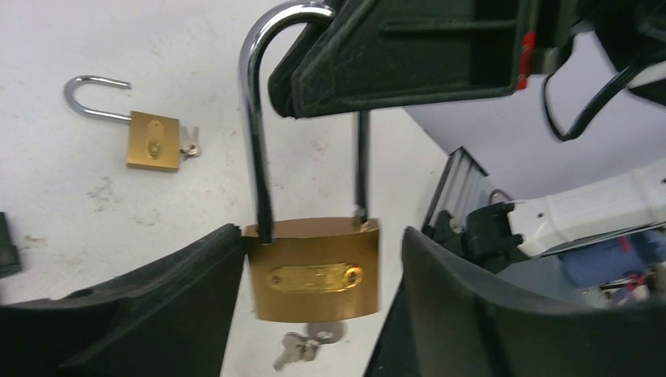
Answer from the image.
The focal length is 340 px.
the point at (205, 147) depth from viewpoint: 0.416 metres
the point at (249, 335) depth: 0.354 metres
straight-line distance the point at (315, 91) to the point at (205, 147): 0.353 metres
closer: the point at (194, 120) or the point at (315, 91): The point at (315, 91)
depth to the point at (458, 239): 0.511 metres
depth reading for the point at (195, 134): 0.414 metres
the point at (353, 345) camera distance: 0.416 metres
